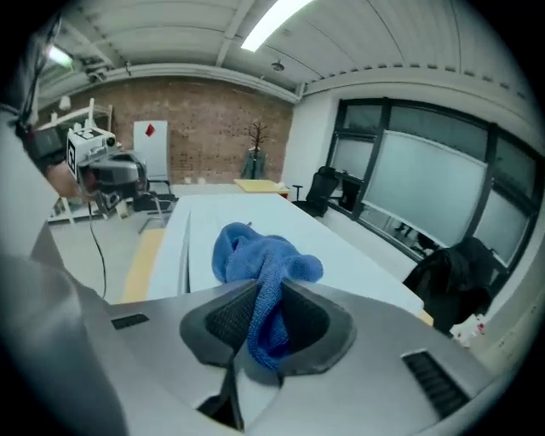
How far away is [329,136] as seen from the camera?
2.183 meters

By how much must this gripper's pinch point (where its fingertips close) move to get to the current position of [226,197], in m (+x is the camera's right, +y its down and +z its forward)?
(-0.109, -0.100, 0.222)

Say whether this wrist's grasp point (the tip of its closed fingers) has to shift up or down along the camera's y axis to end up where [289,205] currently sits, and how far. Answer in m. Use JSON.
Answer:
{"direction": "up", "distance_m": 0.080}

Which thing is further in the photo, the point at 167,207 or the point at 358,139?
the point at 358,139

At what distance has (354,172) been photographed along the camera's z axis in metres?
2.046

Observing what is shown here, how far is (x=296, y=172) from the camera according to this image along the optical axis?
2.896m

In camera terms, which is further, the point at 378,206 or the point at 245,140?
the point at 245,140

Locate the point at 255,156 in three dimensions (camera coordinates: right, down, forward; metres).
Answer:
(-0.304, -1.276, 2.604)

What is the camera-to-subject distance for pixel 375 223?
1874 mm

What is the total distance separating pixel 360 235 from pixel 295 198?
5.353ft

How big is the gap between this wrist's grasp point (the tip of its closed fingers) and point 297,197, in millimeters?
2307

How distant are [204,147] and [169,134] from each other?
73.0cm

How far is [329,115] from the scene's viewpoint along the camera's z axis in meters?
1.956

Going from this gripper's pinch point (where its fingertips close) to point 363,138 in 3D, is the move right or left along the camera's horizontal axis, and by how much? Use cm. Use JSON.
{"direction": "right", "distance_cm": 165.0}

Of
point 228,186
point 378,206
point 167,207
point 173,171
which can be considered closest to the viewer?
point 167,207

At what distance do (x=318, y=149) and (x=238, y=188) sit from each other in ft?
6.478

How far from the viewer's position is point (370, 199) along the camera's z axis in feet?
6.092

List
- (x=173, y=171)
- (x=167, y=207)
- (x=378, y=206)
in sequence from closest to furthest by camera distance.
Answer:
(x=167, y=207) < (x=378, y=206) < (x=173, y=171)

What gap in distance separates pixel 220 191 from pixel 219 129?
1.351 m

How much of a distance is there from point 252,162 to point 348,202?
2.182 meters

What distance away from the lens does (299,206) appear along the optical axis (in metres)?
2.135

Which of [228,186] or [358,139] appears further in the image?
[228,186]

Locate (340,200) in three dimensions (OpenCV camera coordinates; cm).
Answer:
(148.5, -32.3, 252.1)

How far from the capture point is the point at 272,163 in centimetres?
311.5

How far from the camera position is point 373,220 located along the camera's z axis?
191.3 centimetres

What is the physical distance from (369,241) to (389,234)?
490 millimetres

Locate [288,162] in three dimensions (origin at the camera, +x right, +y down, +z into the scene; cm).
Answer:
(46.1, -136.2, 311.3)
